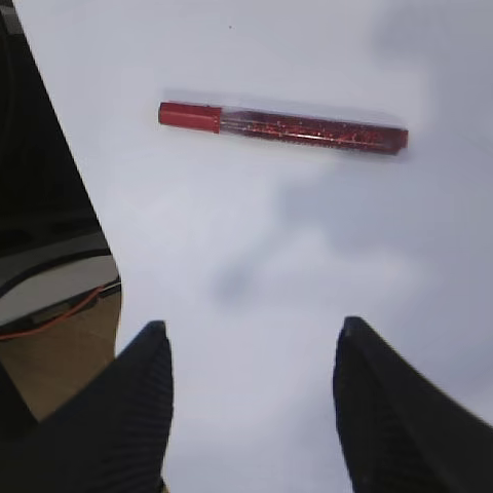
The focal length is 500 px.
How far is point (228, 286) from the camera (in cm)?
28.7
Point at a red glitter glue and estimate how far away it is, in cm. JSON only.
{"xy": [285, 125], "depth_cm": 26.1}
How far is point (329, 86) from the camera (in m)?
0.268
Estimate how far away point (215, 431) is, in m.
0.301
